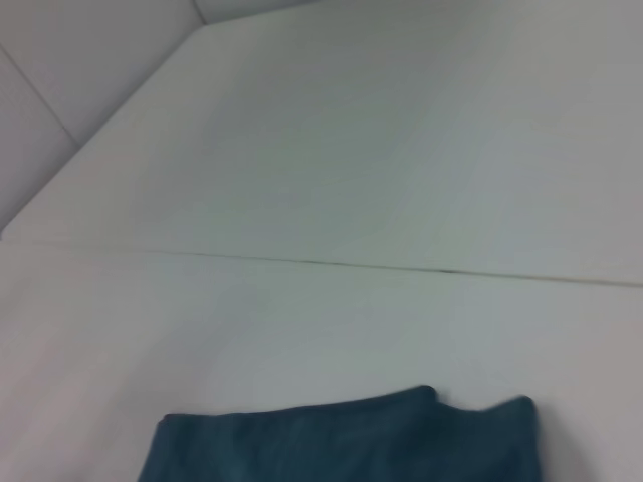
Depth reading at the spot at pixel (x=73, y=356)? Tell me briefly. Its depth is about 0.624 m.
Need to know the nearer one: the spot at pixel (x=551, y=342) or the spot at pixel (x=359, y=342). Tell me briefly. Going with the spot at pixel (x=551, y=342).
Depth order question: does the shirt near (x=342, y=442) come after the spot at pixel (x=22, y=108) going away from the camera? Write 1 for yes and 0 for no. 0
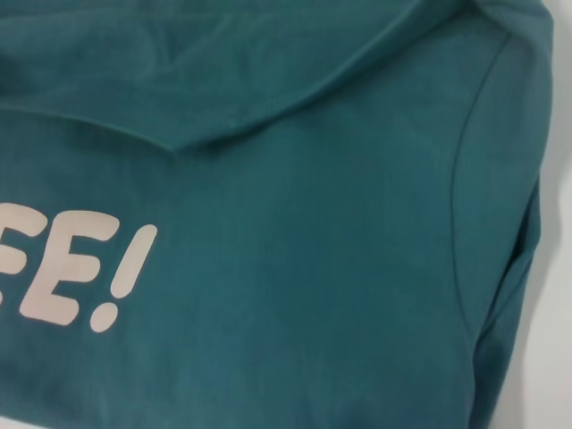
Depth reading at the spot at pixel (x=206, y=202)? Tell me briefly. Its depth is about 0.239 m.
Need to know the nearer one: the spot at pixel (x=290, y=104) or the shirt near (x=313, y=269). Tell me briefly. Going with the shirt near (x=313, y=269).
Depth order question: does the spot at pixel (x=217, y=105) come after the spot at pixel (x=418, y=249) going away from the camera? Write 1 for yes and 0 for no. 1
